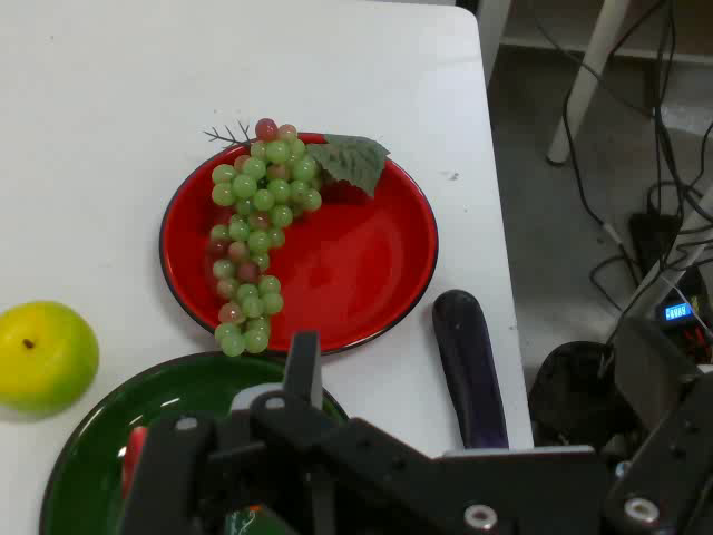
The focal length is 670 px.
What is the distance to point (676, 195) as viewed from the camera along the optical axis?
5.706 feet

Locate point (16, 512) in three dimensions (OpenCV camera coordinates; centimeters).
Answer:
(-23.9, 17.3, 47.7)

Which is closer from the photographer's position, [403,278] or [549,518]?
[549,518]

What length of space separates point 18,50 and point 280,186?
0.381m

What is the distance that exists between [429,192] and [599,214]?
115.8 centimetres

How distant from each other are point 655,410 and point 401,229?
475 mm

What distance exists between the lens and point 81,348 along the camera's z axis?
493mm

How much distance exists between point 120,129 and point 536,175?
1.287 metres

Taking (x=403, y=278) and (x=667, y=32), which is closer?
(x=403, y=278)

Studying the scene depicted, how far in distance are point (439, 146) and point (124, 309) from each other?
13.91 inches

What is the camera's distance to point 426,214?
0.609m

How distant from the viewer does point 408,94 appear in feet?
2.459

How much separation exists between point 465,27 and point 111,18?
0.415 metres

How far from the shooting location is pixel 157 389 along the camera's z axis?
1.695ft

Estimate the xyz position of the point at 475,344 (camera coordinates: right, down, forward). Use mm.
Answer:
(93, 62, 534)

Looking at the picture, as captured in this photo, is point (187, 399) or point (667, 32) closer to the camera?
point (187, 399)

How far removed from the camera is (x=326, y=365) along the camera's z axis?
0.553 meters

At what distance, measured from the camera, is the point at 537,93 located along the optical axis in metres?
1.938

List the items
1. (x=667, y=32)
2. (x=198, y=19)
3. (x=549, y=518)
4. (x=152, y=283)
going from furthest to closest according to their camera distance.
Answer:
(x=667, y=32)
(x=198, y=19)
(x=152, y=283)
(x=549, y=518)

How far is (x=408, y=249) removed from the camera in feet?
2.012

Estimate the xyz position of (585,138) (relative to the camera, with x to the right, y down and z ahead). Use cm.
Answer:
(62.0, -34.8, 184.3)

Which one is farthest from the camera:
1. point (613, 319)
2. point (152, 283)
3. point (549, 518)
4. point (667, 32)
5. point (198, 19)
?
point (667, 32)

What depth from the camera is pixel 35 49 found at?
0.744m
